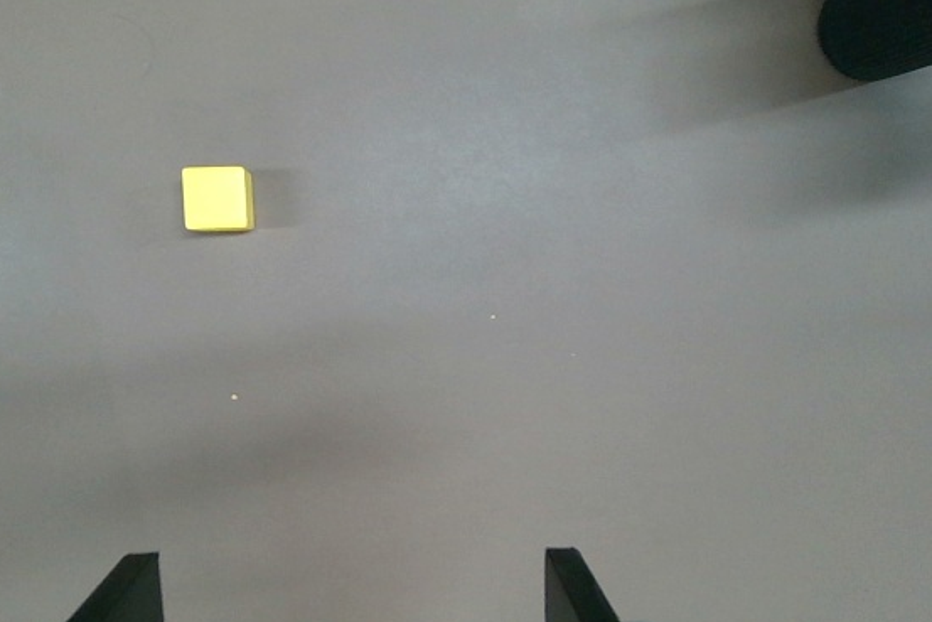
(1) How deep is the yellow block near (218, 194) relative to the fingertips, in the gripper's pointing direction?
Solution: 14.9in
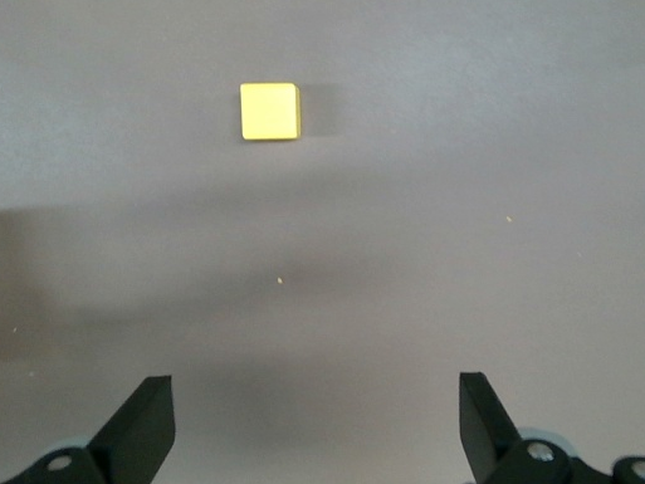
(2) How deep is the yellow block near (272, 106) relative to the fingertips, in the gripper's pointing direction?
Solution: 11.4in
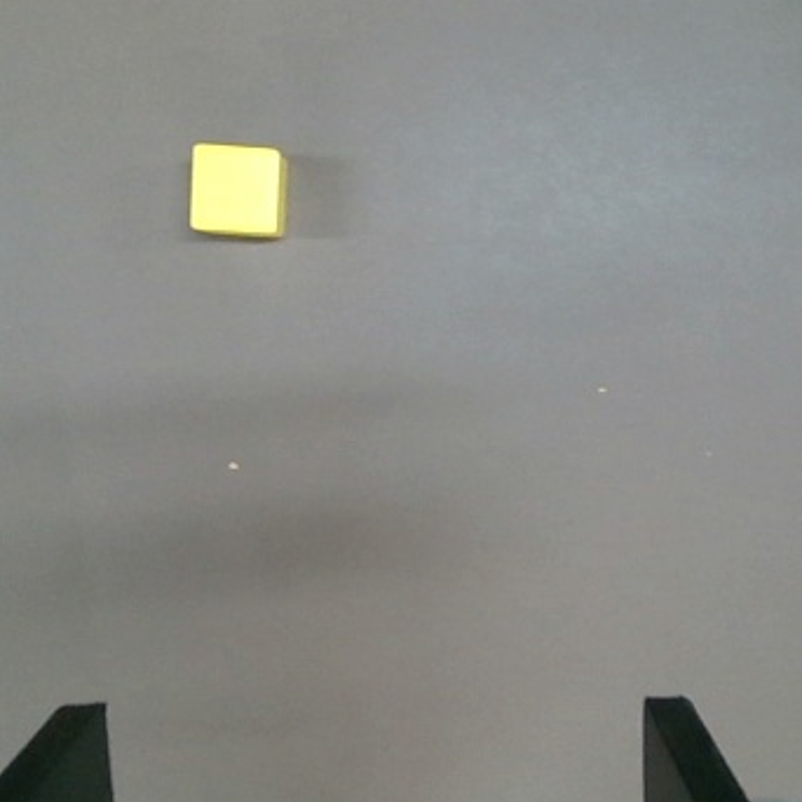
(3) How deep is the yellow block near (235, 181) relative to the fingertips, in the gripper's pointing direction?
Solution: 15.0in
